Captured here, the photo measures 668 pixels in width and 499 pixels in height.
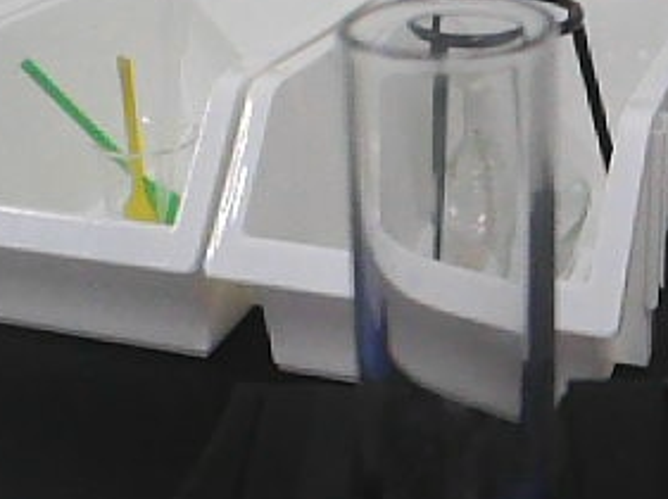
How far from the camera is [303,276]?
1.391 ft

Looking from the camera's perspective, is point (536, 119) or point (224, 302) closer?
point (536, 119)

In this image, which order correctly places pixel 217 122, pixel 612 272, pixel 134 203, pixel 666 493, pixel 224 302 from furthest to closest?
pixel 134 203 → pixel 224 302 → pixel 217 122 → pixel 612 272 → pixel 666 493

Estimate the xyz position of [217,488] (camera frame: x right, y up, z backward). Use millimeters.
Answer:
(-9, -18, -92)

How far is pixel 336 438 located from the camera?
9.7 cm

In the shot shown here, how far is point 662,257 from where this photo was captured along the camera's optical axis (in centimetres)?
48.5

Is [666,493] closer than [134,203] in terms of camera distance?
Yes

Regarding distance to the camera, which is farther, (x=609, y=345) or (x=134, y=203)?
(x=134, y=203)

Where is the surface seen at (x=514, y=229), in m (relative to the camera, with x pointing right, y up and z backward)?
(0.015, 0.002, -0.096)

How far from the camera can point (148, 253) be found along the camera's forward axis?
450 mm

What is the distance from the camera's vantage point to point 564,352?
411 millimetres

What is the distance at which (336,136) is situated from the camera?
1.646 ft

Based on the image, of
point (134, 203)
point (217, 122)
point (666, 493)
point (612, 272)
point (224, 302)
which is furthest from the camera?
point (134, 203)

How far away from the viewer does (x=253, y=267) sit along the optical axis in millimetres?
432

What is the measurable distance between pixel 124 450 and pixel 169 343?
0.211 ft

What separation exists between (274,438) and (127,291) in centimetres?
39.5

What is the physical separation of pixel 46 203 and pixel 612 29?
283 mm

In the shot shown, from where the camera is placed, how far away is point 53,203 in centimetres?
57.8

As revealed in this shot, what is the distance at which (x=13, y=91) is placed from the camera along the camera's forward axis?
1.804ft

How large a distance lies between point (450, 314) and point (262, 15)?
56.3 cm

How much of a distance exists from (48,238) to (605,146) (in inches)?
9.04

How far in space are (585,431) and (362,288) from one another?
22mm

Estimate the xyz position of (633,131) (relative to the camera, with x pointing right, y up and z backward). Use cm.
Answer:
(10.2, 4.0, -39.1)
